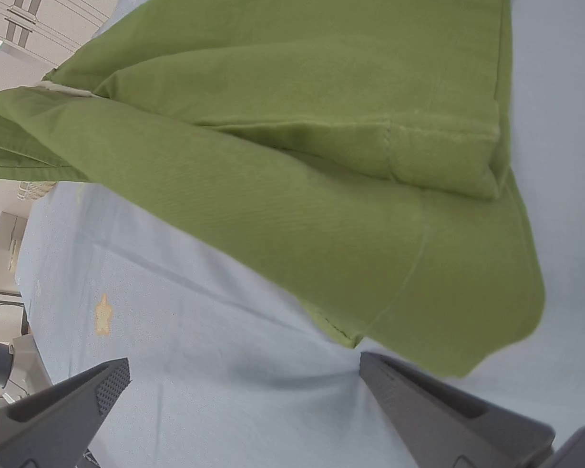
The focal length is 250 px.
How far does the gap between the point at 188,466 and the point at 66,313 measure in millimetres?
238

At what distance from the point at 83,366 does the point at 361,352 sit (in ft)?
0.817

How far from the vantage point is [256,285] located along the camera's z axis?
0.361 feet

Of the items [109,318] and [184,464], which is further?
[109,318]

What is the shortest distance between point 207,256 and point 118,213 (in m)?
0.134

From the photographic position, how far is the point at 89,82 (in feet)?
0.510

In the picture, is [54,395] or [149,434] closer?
[54,395]

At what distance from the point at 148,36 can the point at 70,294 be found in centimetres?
28.0

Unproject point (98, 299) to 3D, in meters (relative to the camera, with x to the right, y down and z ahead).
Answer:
(-0.170, 0.060, 0.173)

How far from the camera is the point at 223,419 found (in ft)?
0.317

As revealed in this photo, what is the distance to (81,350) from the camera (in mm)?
170

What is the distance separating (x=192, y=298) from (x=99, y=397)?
7.3 centimetres

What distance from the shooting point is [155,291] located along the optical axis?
0.457 feet

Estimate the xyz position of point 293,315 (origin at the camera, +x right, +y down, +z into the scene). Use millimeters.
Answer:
(1, 33, 99)

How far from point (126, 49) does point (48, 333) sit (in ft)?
1.257

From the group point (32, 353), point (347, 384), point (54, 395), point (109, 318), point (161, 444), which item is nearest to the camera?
point (54, 395)

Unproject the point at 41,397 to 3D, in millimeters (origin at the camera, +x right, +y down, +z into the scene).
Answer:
(-62, 43, 35)

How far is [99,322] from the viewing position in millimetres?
164

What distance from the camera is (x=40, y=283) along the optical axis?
29.7cm

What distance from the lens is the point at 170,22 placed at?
127 mm

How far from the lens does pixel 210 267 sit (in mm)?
125

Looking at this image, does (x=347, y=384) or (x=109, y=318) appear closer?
(x=347, y=384)

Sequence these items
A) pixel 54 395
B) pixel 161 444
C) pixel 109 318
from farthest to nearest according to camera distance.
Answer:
pixel 109 318
pixel 161 444
pixel 54 395
